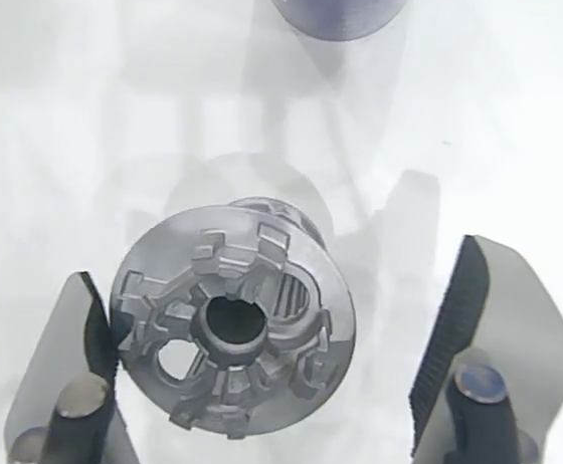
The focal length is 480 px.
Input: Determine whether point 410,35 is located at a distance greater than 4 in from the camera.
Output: yes
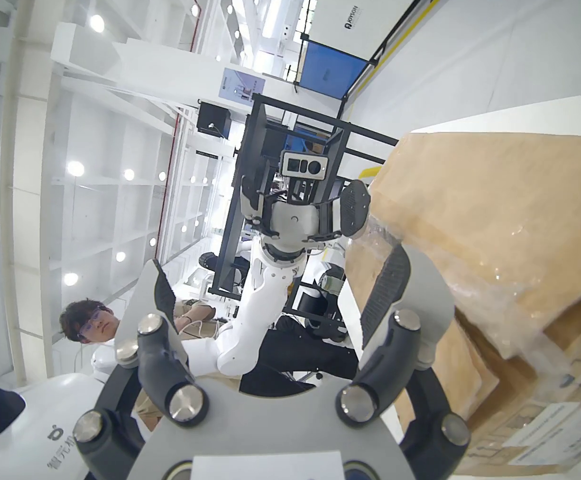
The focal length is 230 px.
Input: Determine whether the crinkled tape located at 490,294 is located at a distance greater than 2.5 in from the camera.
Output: yes
